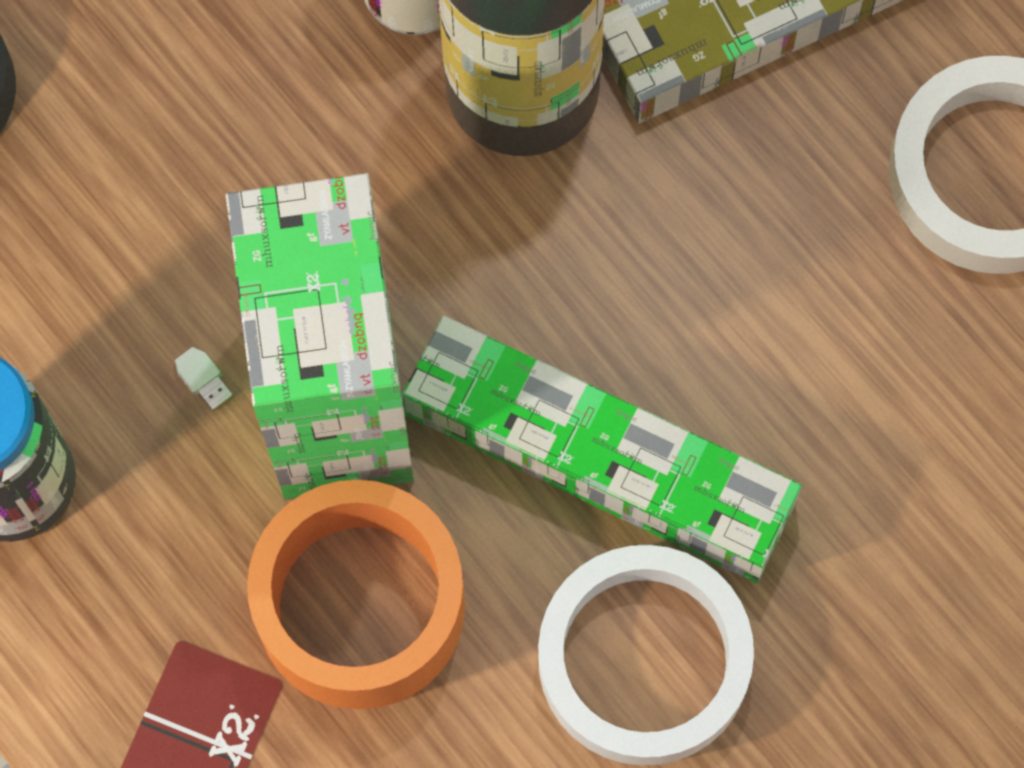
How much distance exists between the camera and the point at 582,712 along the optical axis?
1357 mm

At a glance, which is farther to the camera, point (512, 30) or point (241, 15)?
point (241, 15)

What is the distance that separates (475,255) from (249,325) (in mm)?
208

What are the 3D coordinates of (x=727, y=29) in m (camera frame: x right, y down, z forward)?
(0.104, -0.171, 1.445)

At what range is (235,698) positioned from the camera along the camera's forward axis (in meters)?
1.383

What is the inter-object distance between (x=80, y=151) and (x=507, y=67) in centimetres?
23.8

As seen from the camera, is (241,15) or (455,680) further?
(241,15)

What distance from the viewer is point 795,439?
1417 millimetres

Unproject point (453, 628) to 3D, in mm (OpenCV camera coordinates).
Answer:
(-26, 110, 1349)

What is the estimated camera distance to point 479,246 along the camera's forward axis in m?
1.445

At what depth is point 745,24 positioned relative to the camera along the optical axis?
1.445m

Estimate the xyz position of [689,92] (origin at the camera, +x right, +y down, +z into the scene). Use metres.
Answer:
(0.086, -0.142, 1.455)

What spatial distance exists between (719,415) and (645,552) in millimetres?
85

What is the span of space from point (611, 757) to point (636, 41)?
0.345 meters

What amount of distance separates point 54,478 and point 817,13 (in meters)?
0.429

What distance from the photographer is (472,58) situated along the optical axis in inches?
53.45

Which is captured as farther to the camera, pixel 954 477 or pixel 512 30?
pixel 954 477

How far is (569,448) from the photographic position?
1.377 metres

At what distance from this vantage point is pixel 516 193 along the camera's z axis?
57.20 inches

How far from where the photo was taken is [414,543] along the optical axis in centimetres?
139.7

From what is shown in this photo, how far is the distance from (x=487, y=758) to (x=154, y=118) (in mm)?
356
